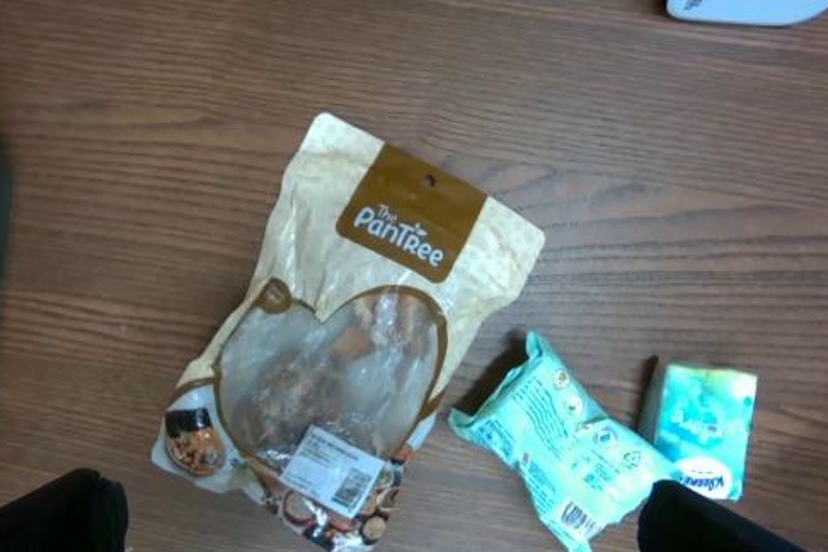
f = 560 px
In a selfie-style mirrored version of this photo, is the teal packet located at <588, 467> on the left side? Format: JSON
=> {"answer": "yes"}
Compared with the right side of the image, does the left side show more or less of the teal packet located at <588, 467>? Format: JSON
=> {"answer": "less"}
